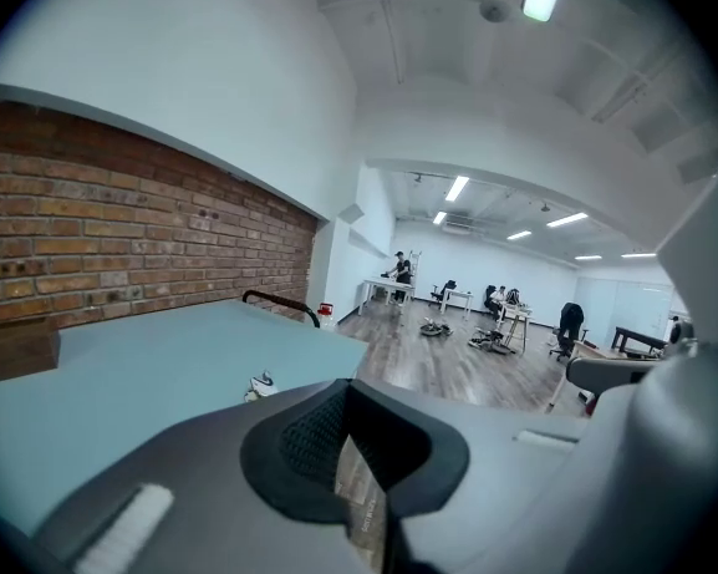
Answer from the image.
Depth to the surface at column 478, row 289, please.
Depth: 226.6 inches.
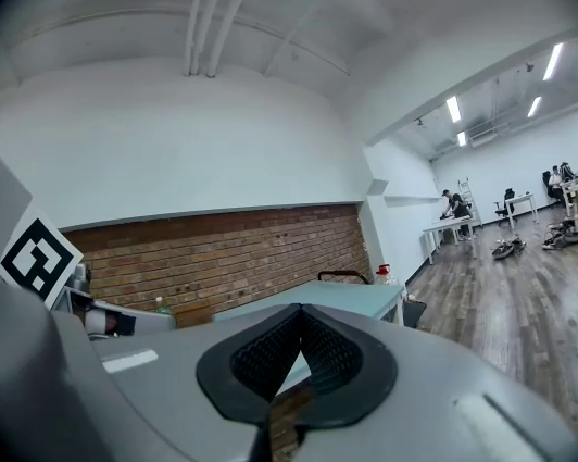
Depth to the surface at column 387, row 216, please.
Depth: 74.1 inches.
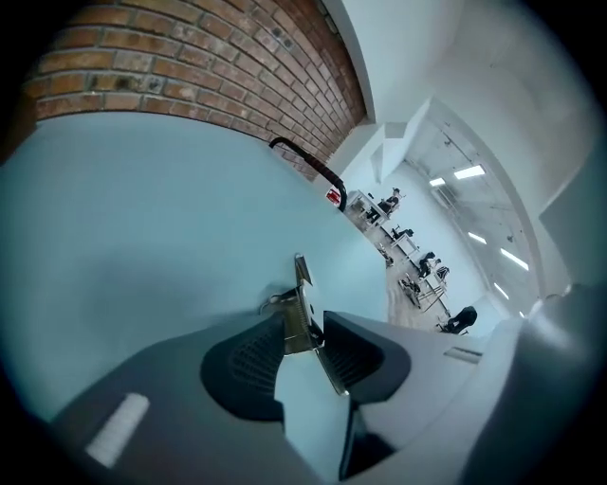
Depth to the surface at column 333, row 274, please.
Depth: 9.1 inches.
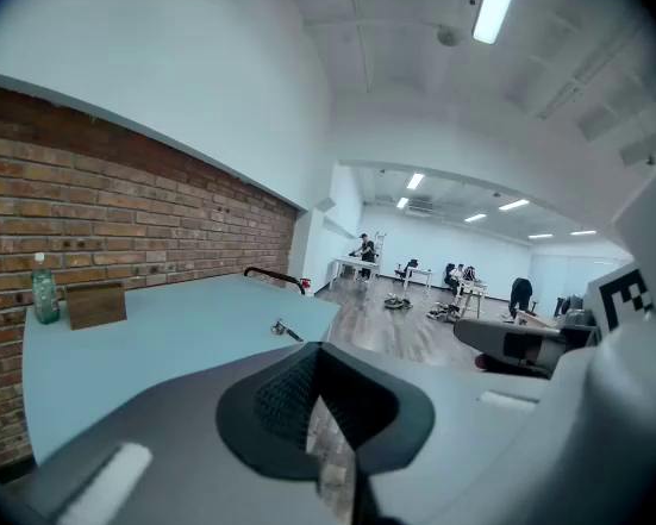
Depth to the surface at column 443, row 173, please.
Depth: 68.7 inches.
